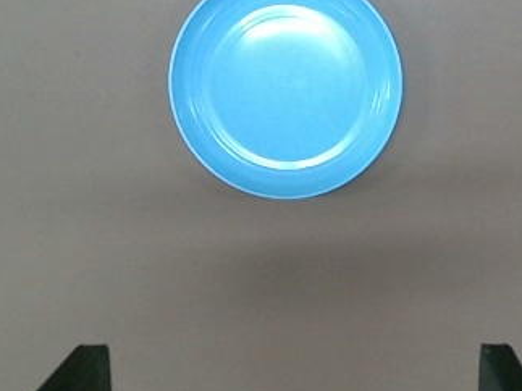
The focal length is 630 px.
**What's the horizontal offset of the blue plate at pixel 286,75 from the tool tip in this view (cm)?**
Left by 3.3 centimetres.

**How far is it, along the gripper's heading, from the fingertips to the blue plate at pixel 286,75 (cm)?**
39.0 centimetres.

